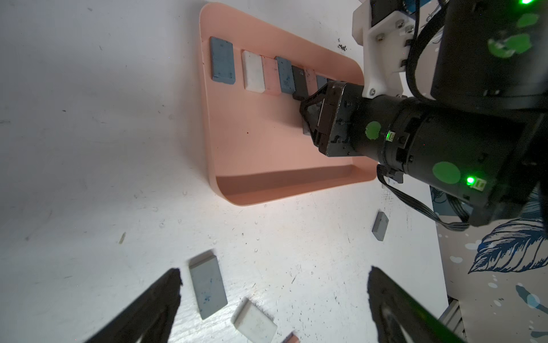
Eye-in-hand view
Can I get the width of the grey eraser @ 207,286?
2.6 cm.

Find the depth of the grey eraser @ 207,286.
17.8 cm.

